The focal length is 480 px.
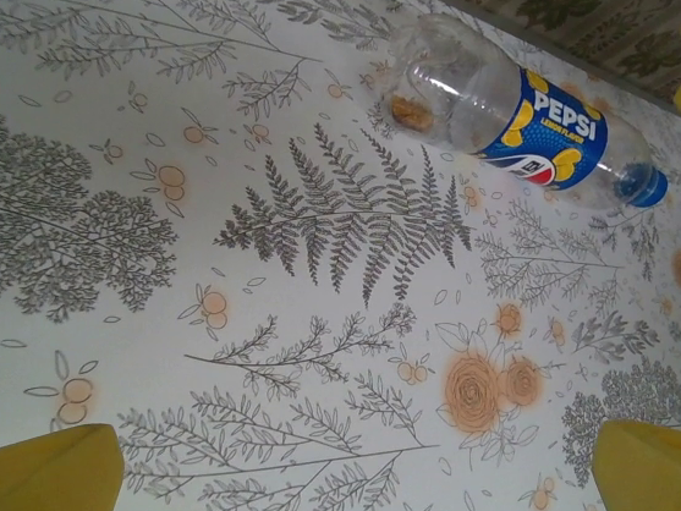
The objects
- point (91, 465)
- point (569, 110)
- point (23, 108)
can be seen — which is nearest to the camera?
point (91, 465)

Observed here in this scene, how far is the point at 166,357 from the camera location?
19.5 cm

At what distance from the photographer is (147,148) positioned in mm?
213

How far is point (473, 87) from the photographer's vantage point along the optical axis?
0.843 ft

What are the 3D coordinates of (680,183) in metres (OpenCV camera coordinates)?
(0.328, -0.069, 0.452)

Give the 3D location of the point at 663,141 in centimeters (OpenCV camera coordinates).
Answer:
(31.3, -11.1, 45.6)

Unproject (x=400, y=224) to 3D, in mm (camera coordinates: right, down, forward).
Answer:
(34, -18, 271)

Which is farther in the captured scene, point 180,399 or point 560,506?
point 560,506

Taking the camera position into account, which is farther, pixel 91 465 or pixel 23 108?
pixel 23 108

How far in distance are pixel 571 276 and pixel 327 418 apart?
0.215m

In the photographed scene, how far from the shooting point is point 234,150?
0.765 feet

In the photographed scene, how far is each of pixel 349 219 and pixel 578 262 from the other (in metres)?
0.193

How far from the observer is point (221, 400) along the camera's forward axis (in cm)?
20.1

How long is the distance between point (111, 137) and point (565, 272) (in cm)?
29.4

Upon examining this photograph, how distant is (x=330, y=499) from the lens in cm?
21.2

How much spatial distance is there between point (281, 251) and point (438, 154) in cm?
12.9

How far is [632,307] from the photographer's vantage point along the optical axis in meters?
0.364

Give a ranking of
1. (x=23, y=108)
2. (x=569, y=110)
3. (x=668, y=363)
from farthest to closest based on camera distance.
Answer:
1. (x=668, y=363)
2. (x=569, y=110)
3. (x=23, y=108)

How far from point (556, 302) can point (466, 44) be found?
0.178 metres

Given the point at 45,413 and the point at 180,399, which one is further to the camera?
the point at 180,399

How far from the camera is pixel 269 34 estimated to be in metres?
0.260

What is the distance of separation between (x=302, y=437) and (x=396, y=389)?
0.057 m

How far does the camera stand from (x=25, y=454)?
0.077 metres
